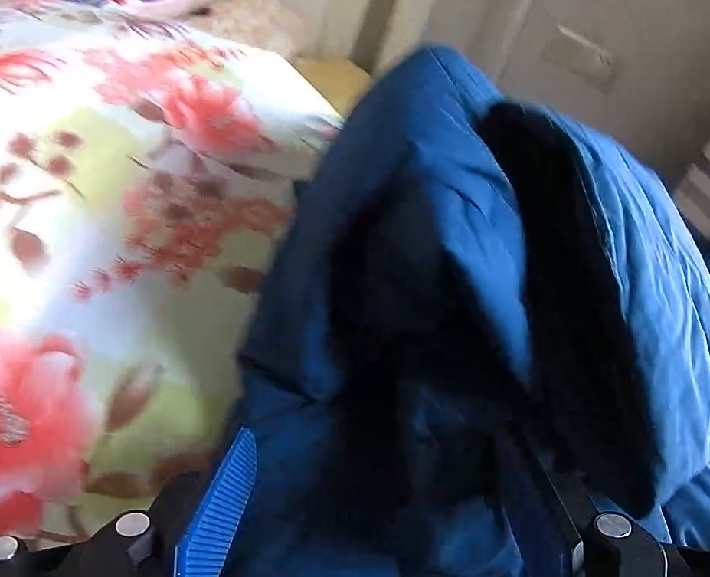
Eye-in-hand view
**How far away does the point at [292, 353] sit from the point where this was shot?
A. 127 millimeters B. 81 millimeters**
A. 127 millimeters

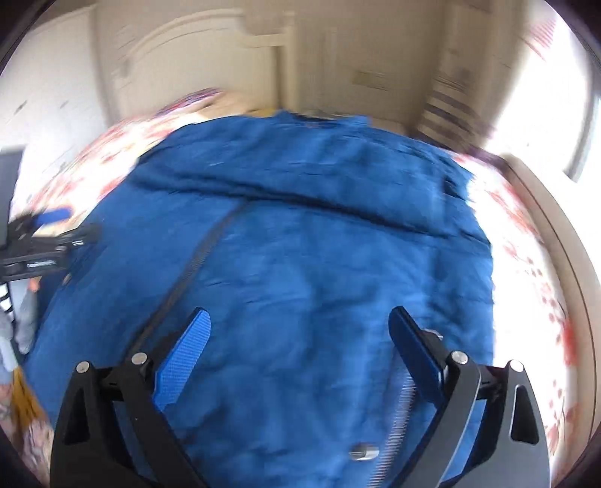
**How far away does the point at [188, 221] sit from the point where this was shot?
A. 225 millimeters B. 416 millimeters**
A. 225 millimeters

